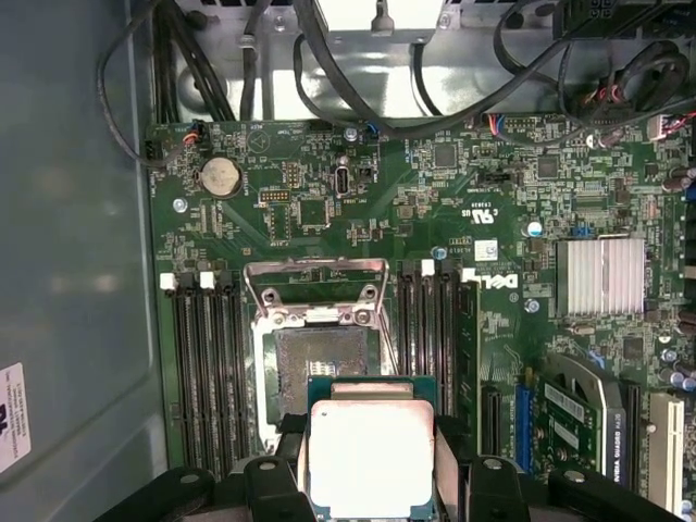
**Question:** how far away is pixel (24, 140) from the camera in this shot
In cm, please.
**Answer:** Close to 14.1 centimetres.

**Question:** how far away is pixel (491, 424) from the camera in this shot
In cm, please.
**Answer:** Close to 24.5 centimetres.

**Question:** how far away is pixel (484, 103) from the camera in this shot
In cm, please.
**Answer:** Close to 22.8 centimetres.

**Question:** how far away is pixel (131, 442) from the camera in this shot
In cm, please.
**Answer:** Close to 21.0 centimetres.

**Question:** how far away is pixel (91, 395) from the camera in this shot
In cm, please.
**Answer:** Close to 17.8 centimetres.

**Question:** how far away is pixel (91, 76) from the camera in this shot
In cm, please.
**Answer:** Close to 18.4 centimetres.

